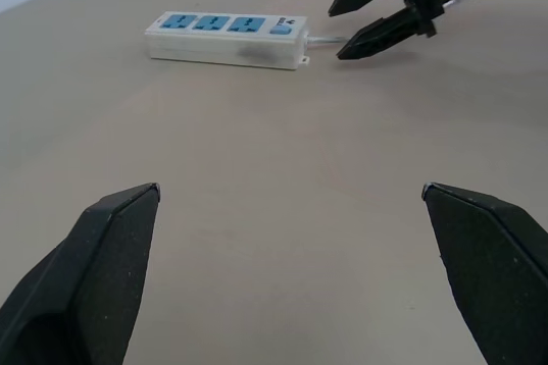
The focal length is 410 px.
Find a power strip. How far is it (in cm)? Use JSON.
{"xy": [262, 41], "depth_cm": 38.5}
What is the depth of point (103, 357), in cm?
6.8
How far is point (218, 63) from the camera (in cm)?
41.7
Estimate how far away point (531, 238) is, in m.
0.069
